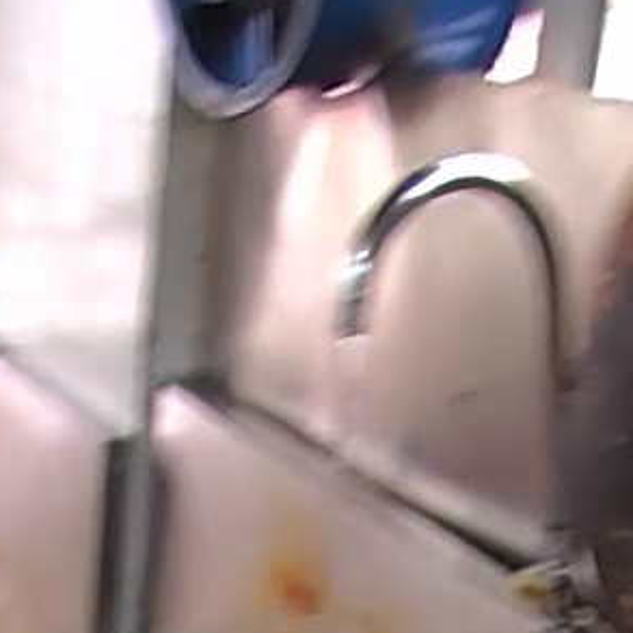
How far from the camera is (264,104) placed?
126.2cm

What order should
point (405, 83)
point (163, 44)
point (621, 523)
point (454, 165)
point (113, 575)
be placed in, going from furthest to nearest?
point (113, 575)
point (163, 44)
point (405, 83)
point (454, 165)
point (621, 523)

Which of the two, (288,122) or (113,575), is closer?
(288,122)

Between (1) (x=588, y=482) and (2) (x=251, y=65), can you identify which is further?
(2) (x=251, y=65)

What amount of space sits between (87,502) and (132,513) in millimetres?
123

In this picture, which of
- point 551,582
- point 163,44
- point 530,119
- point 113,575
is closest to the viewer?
point 551,582

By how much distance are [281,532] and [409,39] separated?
0.531 m

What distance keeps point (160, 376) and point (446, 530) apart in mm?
448

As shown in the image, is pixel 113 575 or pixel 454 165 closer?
pixel 454 165

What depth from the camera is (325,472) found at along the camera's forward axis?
1323mm

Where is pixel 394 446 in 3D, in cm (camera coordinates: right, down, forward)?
(7.8, 13.1, 126.8)

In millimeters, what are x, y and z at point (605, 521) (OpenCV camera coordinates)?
(146, 104, 633)

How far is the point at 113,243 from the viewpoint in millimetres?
2751

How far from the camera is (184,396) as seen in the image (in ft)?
4.885

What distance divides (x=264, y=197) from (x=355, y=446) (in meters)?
0.312

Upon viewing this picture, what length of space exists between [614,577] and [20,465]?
133.4cm

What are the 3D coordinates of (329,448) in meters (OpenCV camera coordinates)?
(0.014, 0.139, 1.328)

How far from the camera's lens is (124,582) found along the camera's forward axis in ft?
5.473

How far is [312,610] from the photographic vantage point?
127.3 centimetres

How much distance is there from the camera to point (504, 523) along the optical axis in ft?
3.948

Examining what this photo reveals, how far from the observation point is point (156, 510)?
1.595 meters

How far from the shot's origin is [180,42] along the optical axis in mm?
1446

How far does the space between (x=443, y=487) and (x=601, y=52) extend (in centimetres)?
43.8
